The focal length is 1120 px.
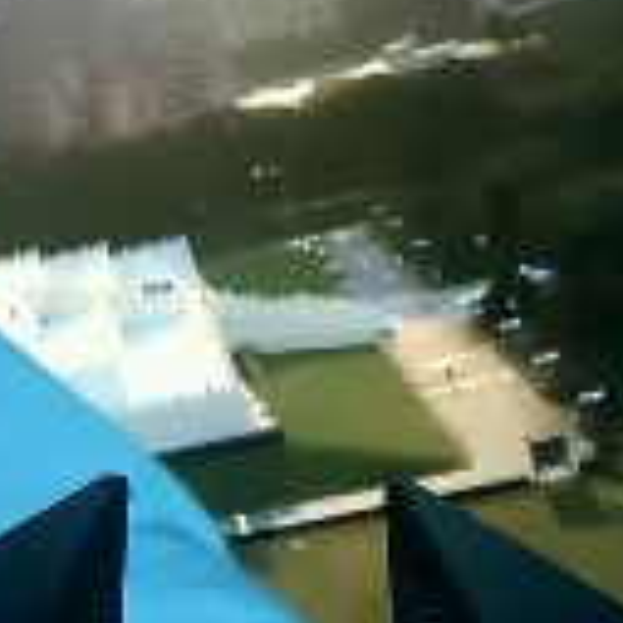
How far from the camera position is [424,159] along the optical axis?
24.14 inches

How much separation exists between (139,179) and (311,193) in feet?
0.310

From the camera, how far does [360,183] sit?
0.612 m

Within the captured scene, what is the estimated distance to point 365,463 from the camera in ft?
1.899

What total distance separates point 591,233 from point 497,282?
0.174ft

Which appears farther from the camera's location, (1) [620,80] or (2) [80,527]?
(1) [620,80]

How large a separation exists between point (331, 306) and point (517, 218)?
10.7 cm

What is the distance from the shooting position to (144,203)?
2.013 ft

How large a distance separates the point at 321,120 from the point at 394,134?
4.0cm

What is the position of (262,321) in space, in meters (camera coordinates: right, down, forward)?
(-0.026, 0.005, 0.601)

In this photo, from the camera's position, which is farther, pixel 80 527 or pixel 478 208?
pixel 478 208

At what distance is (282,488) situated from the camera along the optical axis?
577 mm

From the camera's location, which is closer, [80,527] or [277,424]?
[80,527]

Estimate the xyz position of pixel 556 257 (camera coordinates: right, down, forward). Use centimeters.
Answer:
(12.5, -2.8, 60.0)

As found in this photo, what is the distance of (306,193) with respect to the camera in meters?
0.612

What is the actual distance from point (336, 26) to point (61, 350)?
0.761ft

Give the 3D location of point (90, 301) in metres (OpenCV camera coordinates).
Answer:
(-0.119, -0.005, 0.603)

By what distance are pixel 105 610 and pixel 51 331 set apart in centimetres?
46.2

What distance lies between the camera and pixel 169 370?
1.947ft

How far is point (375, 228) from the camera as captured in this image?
608mm

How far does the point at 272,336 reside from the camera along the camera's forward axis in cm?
59.9
